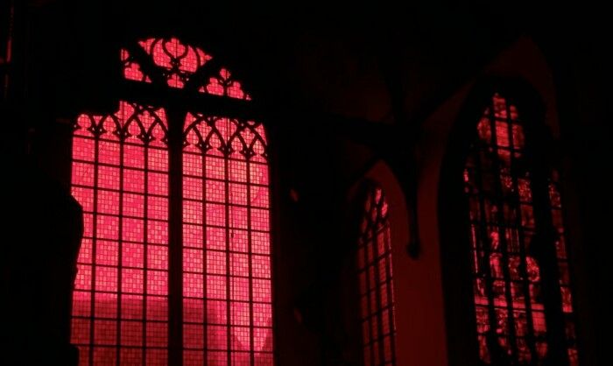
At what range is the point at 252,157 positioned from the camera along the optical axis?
1363 centimetres

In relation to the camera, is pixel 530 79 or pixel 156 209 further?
pixel 156 209

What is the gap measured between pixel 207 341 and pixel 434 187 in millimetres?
3473

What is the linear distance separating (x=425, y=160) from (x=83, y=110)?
7.84 m

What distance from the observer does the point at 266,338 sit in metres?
12.9

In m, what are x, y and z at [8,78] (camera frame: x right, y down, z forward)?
(-1.08, -0.38, 3.67)

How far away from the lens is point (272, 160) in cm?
1372

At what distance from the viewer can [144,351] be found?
39.6ft

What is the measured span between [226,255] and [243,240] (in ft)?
1.18

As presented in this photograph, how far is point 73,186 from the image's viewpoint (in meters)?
12.4

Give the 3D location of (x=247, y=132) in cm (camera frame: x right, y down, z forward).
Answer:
(-80, -69, 1375)

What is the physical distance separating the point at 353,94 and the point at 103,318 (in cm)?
423

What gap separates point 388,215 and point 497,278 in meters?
1.63

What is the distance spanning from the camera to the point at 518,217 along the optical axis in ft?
39.1

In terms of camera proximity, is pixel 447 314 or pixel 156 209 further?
pixel 156 209

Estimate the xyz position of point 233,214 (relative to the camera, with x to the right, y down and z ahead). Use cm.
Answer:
(-96, 41, 1321)

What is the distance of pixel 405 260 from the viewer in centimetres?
1166

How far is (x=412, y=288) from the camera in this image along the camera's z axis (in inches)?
451

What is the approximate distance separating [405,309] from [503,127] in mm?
2590

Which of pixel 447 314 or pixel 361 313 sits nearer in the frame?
pixel 447 314

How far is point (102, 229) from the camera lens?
487 inches
